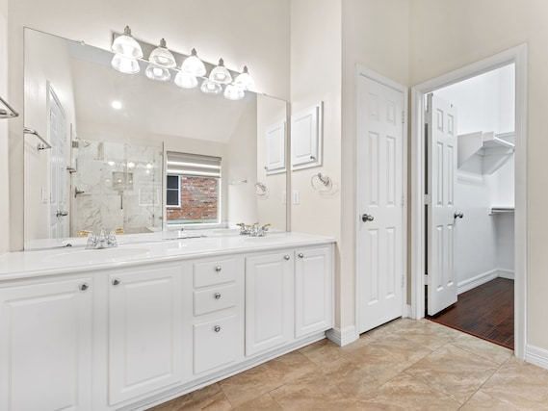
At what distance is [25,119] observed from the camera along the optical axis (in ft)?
4.78

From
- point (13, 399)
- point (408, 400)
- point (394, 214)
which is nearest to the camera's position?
point (13, 399)

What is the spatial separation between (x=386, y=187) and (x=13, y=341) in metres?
2.56

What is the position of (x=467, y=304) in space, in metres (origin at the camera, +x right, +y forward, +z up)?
(2.04, 2.97, -1.05)

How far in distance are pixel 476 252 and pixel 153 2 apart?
4.35 m

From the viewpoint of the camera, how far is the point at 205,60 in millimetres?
2118

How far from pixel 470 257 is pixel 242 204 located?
3.05 metres

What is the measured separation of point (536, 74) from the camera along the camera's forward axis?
1.85 metres

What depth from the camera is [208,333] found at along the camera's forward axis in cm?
152

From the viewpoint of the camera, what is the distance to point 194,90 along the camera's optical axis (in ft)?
6.81

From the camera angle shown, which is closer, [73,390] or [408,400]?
[73,390]

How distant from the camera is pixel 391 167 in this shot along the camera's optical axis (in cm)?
247

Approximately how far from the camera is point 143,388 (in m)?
1.31

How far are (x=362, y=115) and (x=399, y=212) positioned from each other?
0.96 meters

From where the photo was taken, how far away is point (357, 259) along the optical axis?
219 centimetres

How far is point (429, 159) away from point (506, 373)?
1.74 m

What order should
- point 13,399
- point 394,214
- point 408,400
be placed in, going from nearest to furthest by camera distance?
point 13,399, point 408,400, point 394,214

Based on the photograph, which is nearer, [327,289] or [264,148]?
[327,289]

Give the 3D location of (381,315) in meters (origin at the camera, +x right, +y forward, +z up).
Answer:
(0.93, 2.40, -0.95)

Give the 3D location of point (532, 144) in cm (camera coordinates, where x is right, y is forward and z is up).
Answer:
(169, 187, 40)

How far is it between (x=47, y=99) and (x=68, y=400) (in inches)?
63.6

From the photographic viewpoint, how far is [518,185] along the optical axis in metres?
1.91

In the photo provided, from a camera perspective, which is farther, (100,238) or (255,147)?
(255,147)
